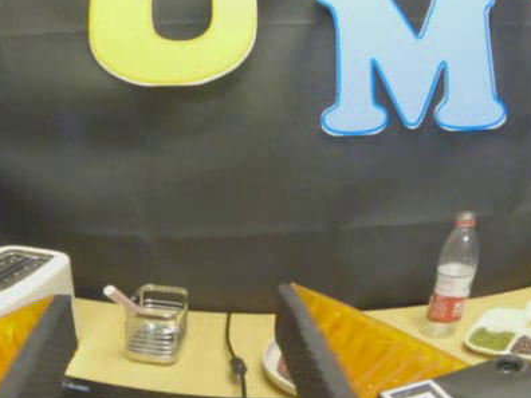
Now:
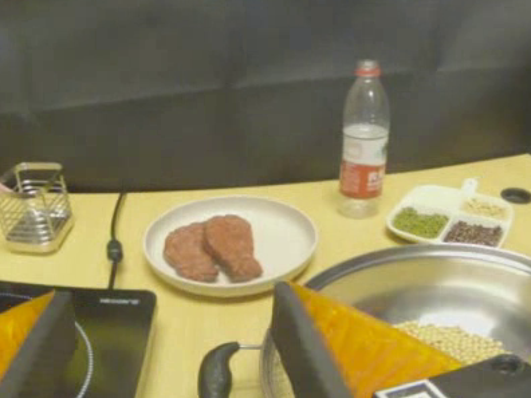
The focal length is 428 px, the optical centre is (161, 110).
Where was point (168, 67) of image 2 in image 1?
[289, 206]
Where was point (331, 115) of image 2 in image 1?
[427, 255]
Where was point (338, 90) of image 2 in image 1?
[436, 235]
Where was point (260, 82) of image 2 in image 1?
[368, 223]
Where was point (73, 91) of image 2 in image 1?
[197, 221]
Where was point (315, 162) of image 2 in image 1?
[405, 291]
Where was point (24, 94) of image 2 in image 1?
[149, 218]
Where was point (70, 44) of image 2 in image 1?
[201, 178]
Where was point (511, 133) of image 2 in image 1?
out of view
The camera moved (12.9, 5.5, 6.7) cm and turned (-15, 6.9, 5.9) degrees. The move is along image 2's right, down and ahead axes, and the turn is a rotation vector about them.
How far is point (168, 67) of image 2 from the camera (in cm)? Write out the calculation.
Match in image 1: (289, 206)
Lens distortion: too large to triangulate
Depth by eye: about 66.3 cm
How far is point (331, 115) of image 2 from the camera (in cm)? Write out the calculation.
Match in image 1: (427, 255)
Lens distortion: too large to triangulate
Depth by eye: about 64.8 cm
